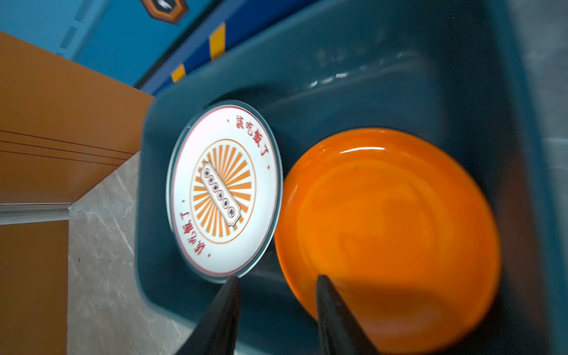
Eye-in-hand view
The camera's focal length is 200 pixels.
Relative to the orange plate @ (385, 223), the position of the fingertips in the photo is lower.
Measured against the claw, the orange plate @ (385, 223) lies right.
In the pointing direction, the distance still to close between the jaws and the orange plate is 5.6 cm.
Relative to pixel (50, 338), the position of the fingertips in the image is higher.
